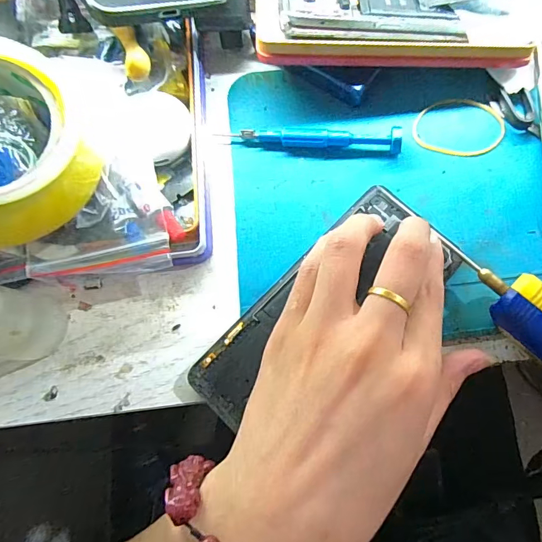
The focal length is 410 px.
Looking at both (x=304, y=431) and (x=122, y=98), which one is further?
(x=122, y=98)

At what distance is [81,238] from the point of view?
0.838ft

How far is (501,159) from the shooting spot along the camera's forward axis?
0.246m

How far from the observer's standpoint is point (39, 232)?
24.0 cm

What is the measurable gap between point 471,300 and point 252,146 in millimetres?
172

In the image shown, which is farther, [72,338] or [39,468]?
[39,468]

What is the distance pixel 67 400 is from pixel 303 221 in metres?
0.169

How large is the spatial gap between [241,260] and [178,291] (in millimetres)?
42

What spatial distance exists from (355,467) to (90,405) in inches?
6.33

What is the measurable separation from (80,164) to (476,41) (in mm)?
250

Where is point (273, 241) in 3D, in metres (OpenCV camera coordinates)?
(0.004, -0.019, 0.260)

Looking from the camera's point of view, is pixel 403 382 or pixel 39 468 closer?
pixel 403 382

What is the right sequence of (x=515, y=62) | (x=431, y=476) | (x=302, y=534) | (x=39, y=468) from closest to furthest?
(x=302, y=534) < (x=515, y=62) < (x=431, y=476) < (x=39, y=468)

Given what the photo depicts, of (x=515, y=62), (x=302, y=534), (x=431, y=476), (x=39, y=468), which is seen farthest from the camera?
(x=39, y=468)

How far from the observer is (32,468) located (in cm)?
75.3

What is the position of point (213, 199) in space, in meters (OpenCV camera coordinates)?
(-0.033, -0.046, 0.269)

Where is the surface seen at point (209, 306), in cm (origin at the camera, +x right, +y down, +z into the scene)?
(-3.3, 2.1, 25.6)

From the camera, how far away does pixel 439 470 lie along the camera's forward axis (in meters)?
0.388

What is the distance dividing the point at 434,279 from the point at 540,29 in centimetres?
21.6

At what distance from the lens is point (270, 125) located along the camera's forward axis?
0.280m

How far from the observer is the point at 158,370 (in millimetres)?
252

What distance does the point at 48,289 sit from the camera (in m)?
0.271

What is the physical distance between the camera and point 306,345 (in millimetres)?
180
